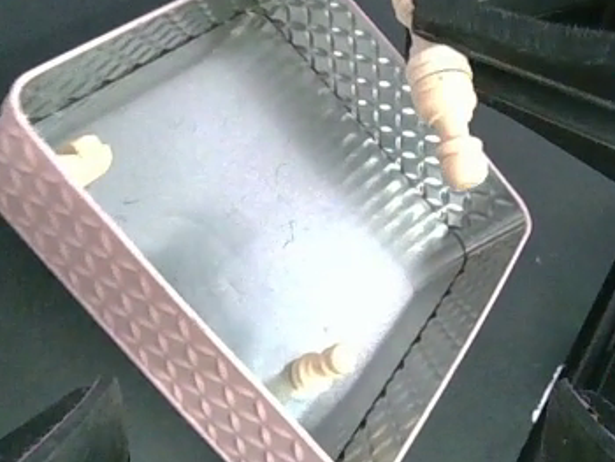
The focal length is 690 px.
depth offset the spot at (155, 408) relative to the spot at (489, 55) ... 0.075 metres
shallower of the spot at (343, 157) and the spot at (608, 23) ... the spot at (608, 23)
measured depth of the spot at (329, 181) ... 0.326 metres
the spot at (262, 28) distance from lens ... 0.340 metres
the spot at (282, 71) distance to camera ... 0.336 metres
